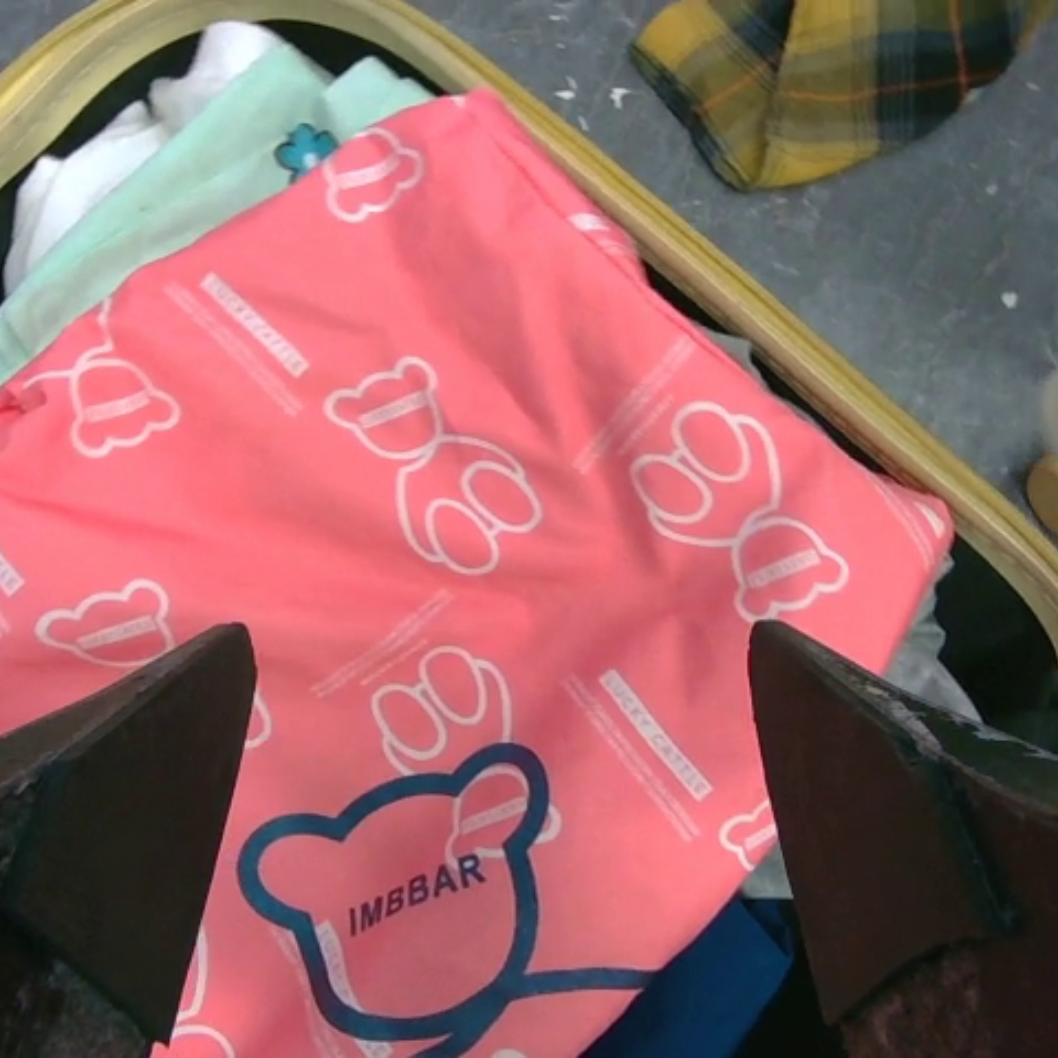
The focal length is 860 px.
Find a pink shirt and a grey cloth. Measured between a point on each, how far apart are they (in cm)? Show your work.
Pink shirt: at (400, 428), depth: about 24.6 cm
Grey cloth: at (920, 673), depth: about 27.2 cm
Difference across the image: about 17.8 cm
Depth difference = 27.2 - 24.6 = 2.6 cm
Distance = sqrt(difference across the image^2 + depth difference^2) = sqrt(17.8^2 + 2.6^2) = 18.0 cm
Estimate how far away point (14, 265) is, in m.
0.293
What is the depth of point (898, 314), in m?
0.385
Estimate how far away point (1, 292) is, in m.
0.311
